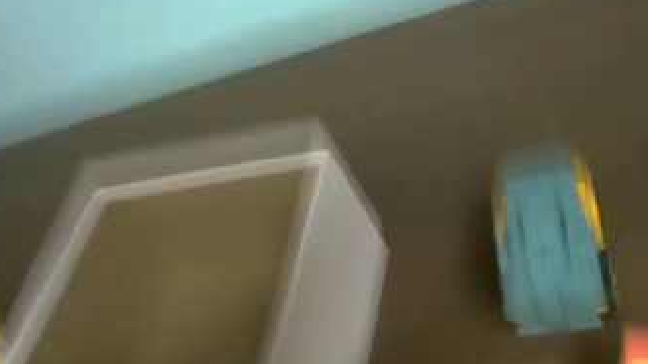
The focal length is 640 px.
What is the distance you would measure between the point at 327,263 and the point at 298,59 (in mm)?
308

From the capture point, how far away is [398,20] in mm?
577

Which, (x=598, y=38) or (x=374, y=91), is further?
(x=374, y=91)

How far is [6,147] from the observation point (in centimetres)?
72.6

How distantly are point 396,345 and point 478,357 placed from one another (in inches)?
2.04

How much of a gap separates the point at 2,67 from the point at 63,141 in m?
0.17

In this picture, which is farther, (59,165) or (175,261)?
(59,165)

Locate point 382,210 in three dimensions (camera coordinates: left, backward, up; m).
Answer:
(-0.042, -0.449, -0.021)

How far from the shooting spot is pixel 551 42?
480 mm

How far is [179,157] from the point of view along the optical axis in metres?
0.44

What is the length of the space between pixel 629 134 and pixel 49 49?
2.064 ft

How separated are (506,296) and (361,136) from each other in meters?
0.21

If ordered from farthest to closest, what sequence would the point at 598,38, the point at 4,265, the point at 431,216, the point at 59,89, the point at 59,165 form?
the point at 59,89, the point at 59,165, the point at 4,265, the point at 598,38, the point at 431,216

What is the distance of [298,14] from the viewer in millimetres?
687

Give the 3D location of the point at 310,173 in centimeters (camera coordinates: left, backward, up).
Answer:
(0.7, -35.1, 0.4)

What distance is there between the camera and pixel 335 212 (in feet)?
1.19

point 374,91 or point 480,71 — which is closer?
point 480,71

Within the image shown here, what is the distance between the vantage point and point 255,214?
41.8 cm

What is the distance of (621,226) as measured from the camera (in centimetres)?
36.3

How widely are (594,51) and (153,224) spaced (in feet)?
1.12

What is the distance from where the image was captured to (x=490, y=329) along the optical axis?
35.9 cm

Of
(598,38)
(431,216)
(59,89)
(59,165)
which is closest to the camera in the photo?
(431,216)

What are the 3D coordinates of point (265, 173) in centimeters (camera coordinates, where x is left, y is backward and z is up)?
(3.6, -40.7, 0.5)
